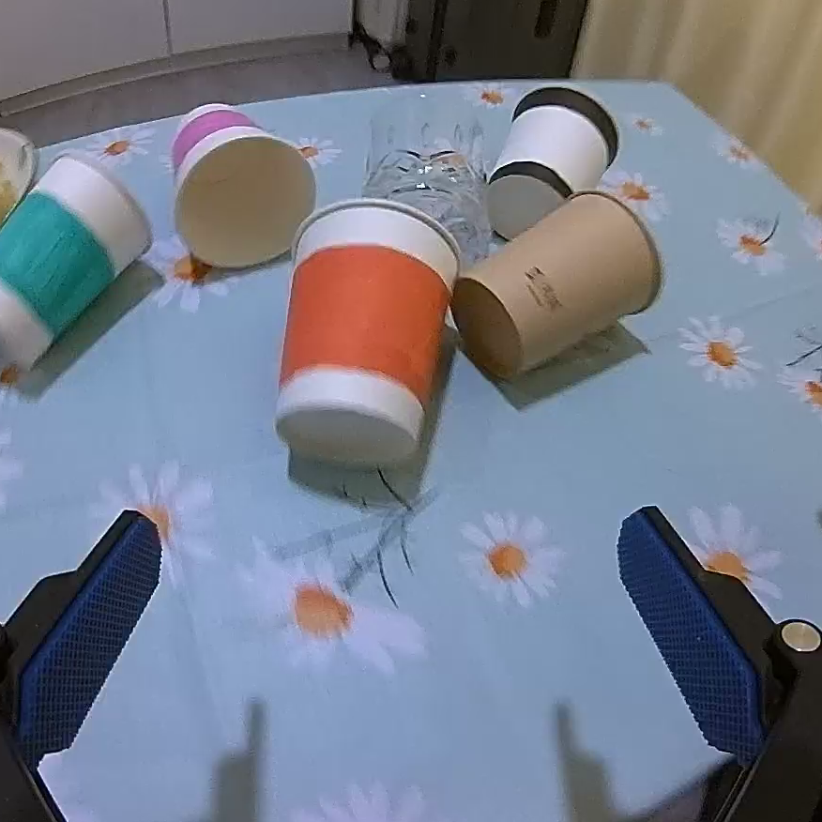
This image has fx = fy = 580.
**Question:** Actual length of the orange-sleeved cup at (373, 267), please. Give it in metres.
**Answer:** About 0.11 m

**Question:** Give me the depth of the brown paper cup at (587, 267). Give it in metres.
**Answer:** About 0.25 m

**Question:** What's the straight distance from the orange-sleeved cup at (373, 267) over to the teal-banded cup at (82, 225) in metres?
**Answer:** About 0.14 m

